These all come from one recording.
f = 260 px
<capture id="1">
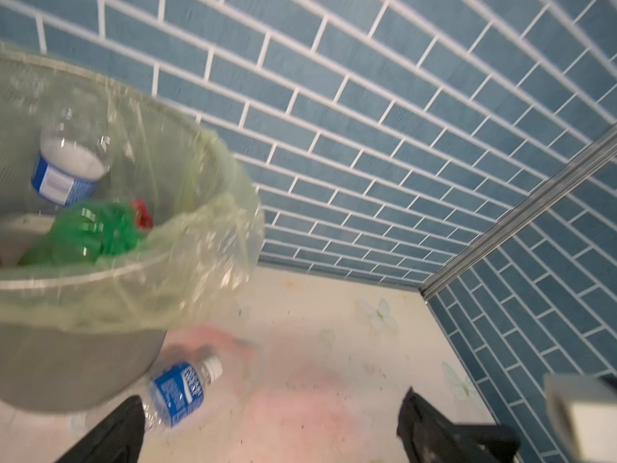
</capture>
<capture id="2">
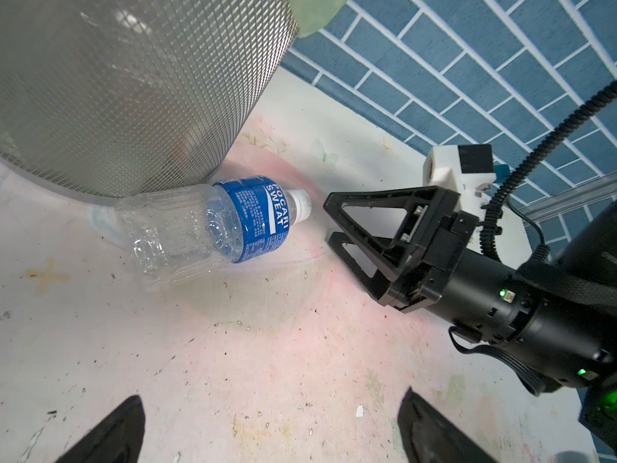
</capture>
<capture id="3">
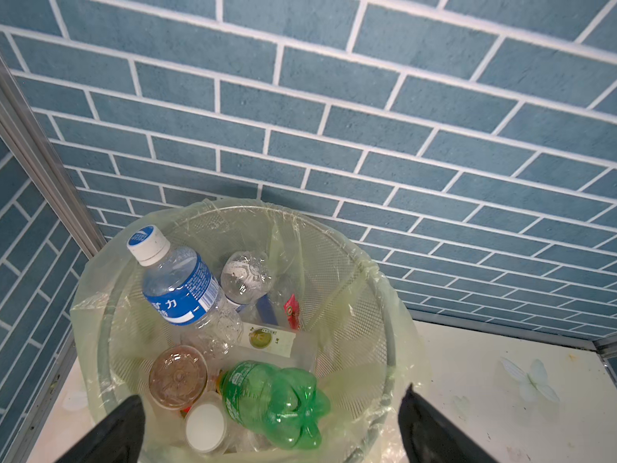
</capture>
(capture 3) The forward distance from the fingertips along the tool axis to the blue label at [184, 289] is 6 inches.
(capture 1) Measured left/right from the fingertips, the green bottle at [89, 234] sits 5 inches left.
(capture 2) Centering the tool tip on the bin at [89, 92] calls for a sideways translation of 3 inches left.
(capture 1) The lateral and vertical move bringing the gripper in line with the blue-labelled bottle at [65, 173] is 9 inches left and 1 inch up.
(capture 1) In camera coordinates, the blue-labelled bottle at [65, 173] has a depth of 11 inches.
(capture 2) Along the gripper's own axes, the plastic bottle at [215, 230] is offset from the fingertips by 1 inch left, 1 inch up and 4 inches forward.
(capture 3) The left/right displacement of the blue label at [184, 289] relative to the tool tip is 3 inches left.
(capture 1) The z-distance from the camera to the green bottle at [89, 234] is 7 inches.
